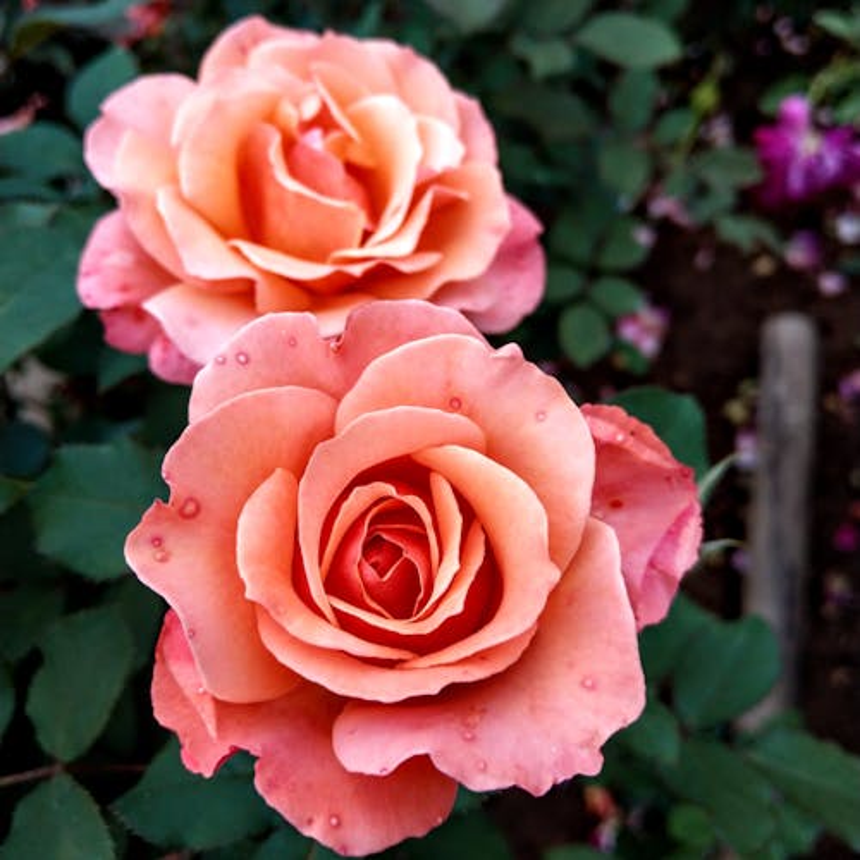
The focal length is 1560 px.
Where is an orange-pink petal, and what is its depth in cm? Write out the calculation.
Location: (523, 697)
Edges: (351, 769), (633, 628)
Size in the image = sqrt((633 - 351)^2 + (769 - 628)^2) = 315 px
Actual size: about 5.7 cm
Depth = focal length * actual size / size in the image = 1560 * 5.7 / 315 = 28.2 cm
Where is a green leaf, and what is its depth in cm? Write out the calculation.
Location: (193, 804)
Edges: (116, 802), (269, 810)
Size in the image = sqrt((269 - 116)^2 + (810 - 802)^2) = 153 px
Actual size: about 3.5 cm
Depth = focal length * actual size / size in the image = 1560 * 3.5 / 153 = 35.7 cm
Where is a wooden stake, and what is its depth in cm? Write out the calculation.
Location: (785, 496)
Edges: (774, 712), (792, 313)
Size in the image = sqrt((792 - 774)^2 + (712 - 313)^2) = 399 px
Actual size: about 20.7 cm
Depth = focal length * actual size / size in the image = 1560 * 20.7 / 399 = 80.9 cm
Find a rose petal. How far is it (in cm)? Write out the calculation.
Location: (208, 530)
Edges: (208, 688), (246, 396)
Size in the image = sqrt((246 - 208)^2 + (688 - 396)^2) = 294 px
Actual size: about 5.3 cm
Depth = focal length * actual size / size in the image = 1560 * 5.3 / 294 = 28.1 cm
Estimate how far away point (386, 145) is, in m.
0.37
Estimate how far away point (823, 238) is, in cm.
96.4
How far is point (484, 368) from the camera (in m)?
0.29
